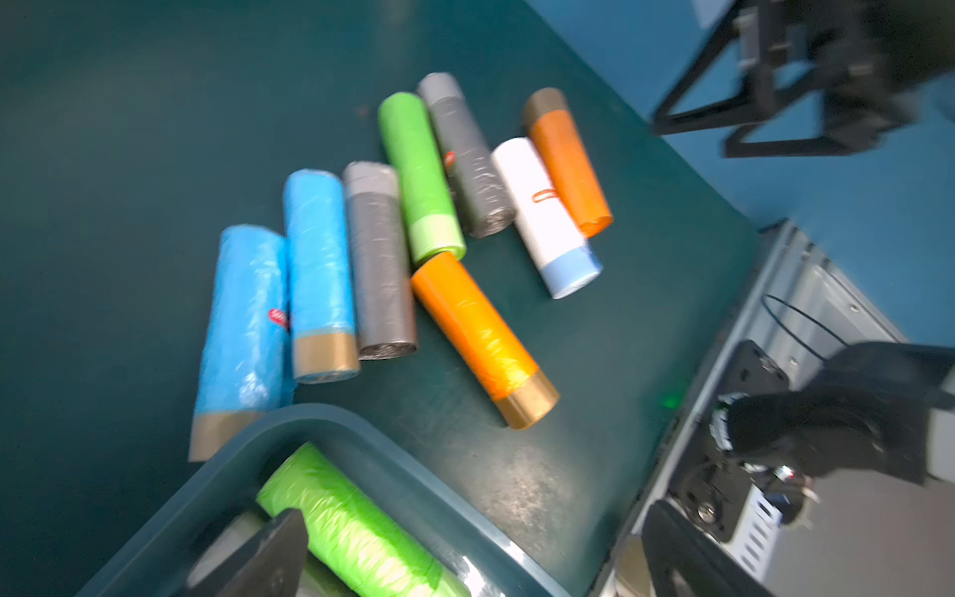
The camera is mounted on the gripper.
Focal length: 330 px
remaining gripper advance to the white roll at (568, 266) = 22.4 centimetres.
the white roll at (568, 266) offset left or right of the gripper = 8.7 centimetres right.
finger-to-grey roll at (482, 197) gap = 24.8 centimetres.
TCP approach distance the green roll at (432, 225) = 21.3 centimetres.
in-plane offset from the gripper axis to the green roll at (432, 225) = 3.2 centimetres left, 2.5 centimetres up.
